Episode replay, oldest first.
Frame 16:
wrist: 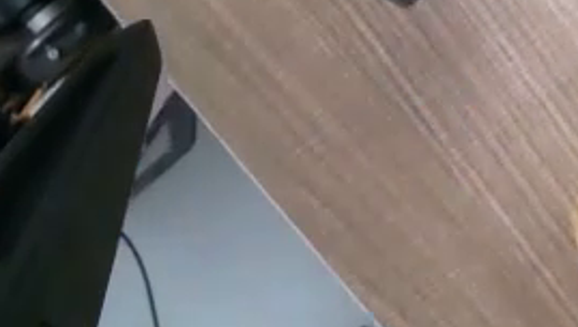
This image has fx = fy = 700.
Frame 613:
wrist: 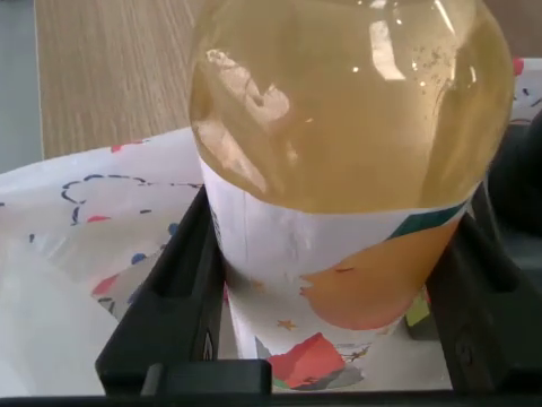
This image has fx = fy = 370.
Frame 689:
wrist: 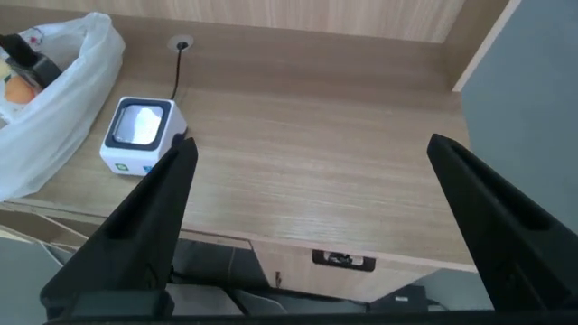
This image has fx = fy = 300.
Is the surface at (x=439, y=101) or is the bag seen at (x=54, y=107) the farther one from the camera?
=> the surface at (x=439, y=101)
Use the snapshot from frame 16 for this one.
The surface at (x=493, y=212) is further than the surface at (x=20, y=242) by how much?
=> 17.1 cm
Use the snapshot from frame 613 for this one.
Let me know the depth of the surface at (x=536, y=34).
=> 32.7 cm
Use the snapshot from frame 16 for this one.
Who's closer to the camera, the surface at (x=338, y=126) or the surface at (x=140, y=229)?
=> the surface at (x=338, y=126)
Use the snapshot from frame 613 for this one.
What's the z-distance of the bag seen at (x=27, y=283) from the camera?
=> 14.1 cm
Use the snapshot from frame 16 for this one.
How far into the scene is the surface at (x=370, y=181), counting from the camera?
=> 25.4 cm
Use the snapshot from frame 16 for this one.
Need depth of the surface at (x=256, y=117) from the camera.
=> 24.9 cm
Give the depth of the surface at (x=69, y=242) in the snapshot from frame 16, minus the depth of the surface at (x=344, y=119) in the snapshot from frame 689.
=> -45.4 cm
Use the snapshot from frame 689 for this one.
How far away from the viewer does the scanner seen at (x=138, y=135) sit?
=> 44.7 cm
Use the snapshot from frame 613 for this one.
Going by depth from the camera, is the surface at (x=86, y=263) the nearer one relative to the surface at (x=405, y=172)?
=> no
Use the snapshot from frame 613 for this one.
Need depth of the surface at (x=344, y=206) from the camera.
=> 6.6 cm
